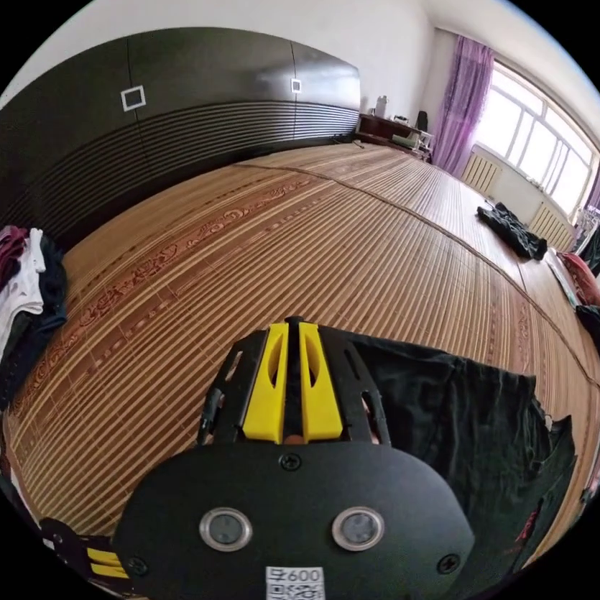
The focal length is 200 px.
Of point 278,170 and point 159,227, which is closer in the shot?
point 159,227

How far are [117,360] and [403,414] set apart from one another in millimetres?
398

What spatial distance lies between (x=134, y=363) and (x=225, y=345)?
0.139m

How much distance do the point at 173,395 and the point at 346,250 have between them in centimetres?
37.0

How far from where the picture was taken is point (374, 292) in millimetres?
324

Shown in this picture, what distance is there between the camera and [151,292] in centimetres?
28.4

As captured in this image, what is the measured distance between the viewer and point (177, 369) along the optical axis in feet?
0.729

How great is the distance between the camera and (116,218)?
484 millimetres

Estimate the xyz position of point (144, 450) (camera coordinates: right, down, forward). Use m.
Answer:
(-0.184, 0.181, 0.156)

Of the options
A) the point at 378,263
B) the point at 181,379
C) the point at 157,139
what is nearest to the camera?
the point at 181,379

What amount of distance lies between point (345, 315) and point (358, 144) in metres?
1.442

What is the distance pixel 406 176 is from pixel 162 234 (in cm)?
98.9

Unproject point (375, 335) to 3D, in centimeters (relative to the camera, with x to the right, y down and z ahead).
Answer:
(10.9, 5.0, 27.9)

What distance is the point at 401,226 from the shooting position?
0.449 meters

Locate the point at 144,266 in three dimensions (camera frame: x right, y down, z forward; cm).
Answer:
(-30.0, -6.4, 31.7)

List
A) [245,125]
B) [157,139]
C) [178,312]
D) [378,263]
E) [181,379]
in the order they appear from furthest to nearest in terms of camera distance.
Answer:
1. [245,125]
2. [157,139]
3. [378,263]
4. [178,312]
5. [181,379]

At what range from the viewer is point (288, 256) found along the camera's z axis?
1.162 ft

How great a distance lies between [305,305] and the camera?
0.297 m

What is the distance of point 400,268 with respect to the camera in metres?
0.365

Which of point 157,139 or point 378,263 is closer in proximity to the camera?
point 378,263

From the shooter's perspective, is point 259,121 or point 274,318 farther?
point 259,121

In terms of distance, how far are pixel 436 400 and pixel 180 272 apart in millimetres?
443

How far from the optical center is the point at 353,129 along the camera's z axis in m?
1.280
